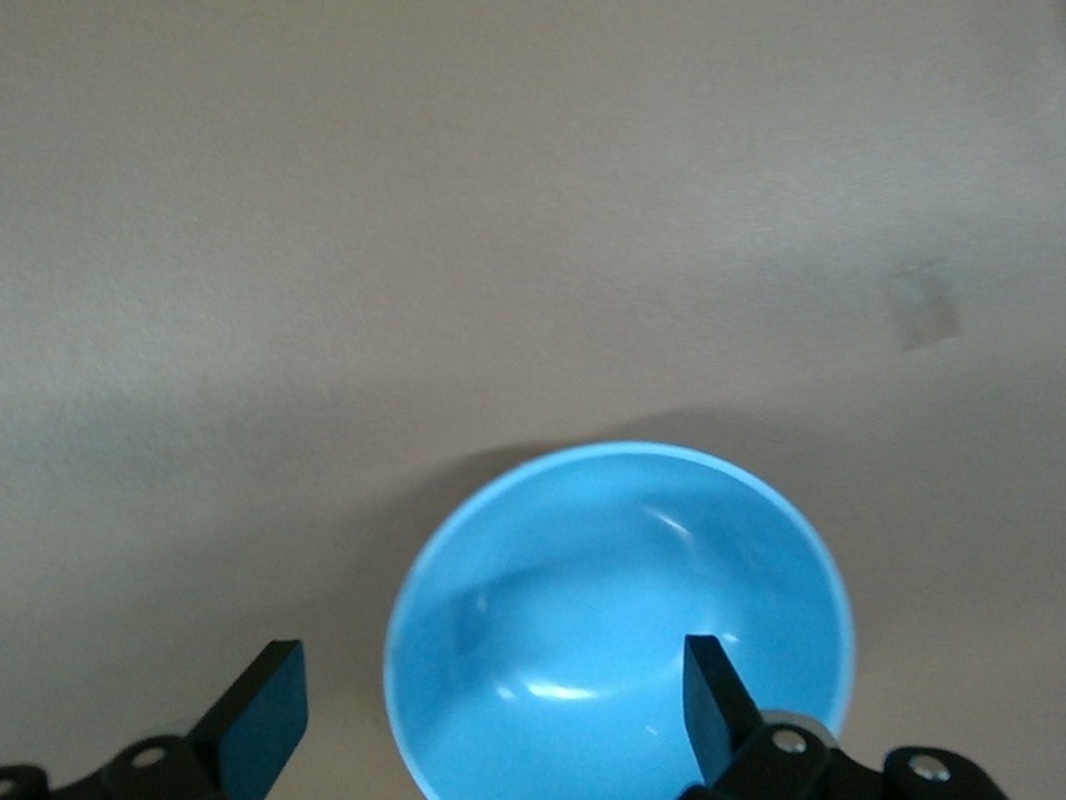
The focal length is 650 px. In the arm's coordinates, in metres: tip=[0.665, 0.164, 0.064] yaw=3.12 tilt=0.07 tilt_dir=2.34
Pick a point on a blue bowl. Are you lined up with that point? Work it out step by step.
Blue bowl: pixel (550, 604)
Where the gripper would land: (499, 572)
Gap right in the image ≈ 0.017 m
Gap up in the image ≈ -0.014 m
Image right, in the arm's axes = (cos(yaw), sin(yaw)) = (cos(3.12), sin(3.12)) = (-1.000, 0.022)
Image up, in the arm's axes = (-sin(yaw), cos(yaw)) = (-0.022, -1.000)
Move = gap right × image right + gap up × image up = 0.017 × (-1.000, 0.022) + (-0.014) × (-0.022, -1.000) = (-0.017, 0.014) m
Goal = tip + move = (0.665, 0.164) + (-0.017, 0.014) = (0.648, 0.178) m
Length of the move = √((-0.017)² + 0.014²) = 0.022 m
Lined up (within 0.02 m)? 0.022 ≥ 0.02, so no
